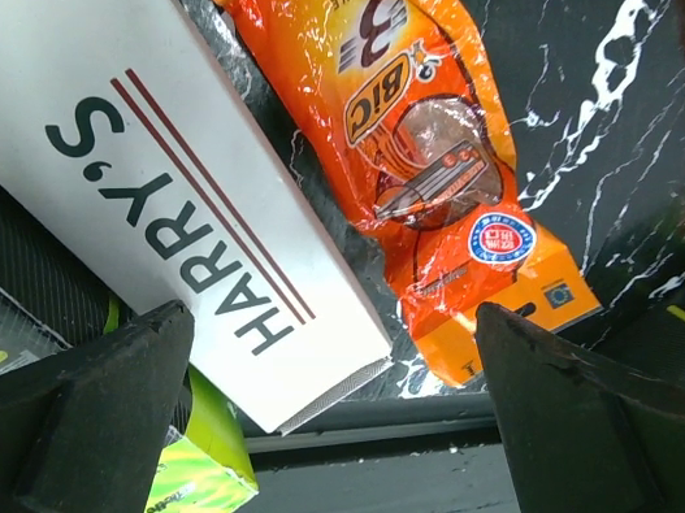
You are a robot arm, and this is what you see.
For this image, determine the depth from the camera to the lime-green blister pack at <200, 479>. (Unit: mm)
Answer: 157 millimeters
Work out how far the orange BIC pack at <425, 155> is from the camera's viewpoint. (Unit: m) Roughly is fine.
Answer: 0.17 meters
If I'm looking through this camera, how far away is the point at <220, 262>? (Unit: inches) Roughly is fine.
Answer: 6 inches
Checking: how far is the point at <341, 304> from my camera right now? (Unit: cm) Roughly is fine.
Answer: 17 centimeters
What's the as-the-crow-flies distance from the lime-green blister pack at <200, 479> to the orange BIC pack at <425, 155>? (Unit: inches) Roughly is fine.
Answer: 5 inches
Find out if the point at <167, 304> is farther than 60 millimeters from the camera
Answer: Yes
